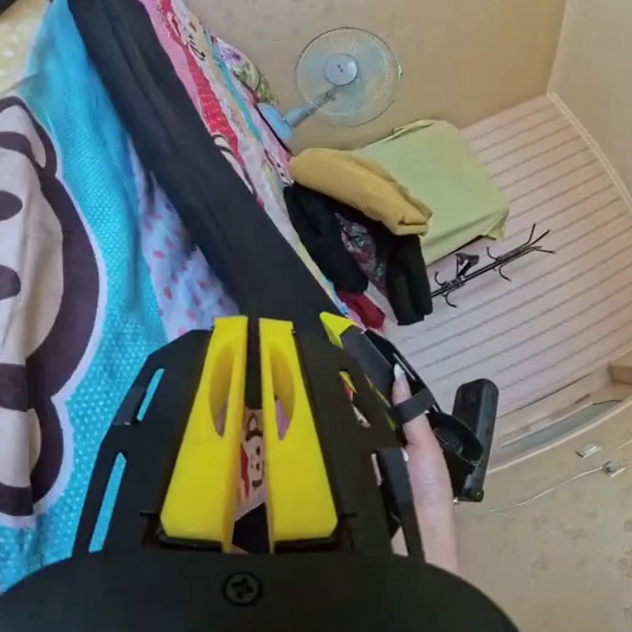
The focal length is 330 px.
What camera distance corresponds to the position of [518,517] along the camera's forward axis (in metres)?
1.268

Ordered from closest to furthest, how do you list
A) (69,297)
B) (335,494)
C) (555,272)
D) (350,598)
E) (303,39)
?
(350,598) < (335,494) < (69,297) < (303,39) < (555,272)

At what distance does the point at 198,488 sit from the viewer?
6.4 centimetres

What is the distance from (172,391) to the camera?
0.281ft

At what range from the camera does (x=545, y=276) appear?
2.501m

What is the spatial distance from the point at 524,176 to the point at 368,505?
333.4 centimetres

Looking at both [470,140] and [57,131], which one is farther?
[470,140]

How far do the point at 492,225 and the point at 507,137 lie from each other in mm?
981

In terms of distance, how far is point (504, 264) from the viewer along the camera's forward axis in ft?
8.223

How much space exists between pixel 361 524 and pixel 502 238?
9.907ft

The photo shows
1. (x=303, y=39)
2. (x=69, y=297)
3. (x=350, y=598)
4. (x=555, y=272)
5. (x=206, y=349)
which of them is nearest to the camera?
(x=350, y=598)

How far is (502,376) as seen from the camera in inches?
101.52

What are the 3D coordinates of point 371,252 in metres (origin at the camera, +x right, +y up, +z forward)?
(0.165, 0.186, 0.990)

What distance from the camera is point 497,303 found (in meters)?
2.586

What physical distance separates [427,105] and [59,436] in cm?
307.7

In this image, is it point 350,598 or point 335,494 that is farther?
point 335,494

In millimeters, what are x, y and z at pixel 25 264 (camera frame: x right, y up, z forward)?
(-142, 28, 126)

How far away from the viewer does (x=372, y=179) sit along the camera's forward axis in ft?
2.949

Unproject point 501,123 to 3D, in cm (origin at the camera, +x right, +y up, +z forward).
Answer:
(177.2, 175.2, 261.8)

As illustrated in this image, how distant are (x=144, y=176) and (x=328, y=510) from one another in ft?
1.092

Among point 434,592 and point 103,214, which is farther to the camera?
point 103,214

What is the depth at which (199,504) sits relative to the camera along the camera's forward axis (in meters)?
0.061

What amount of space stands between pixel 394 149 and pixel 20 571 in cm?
302.4
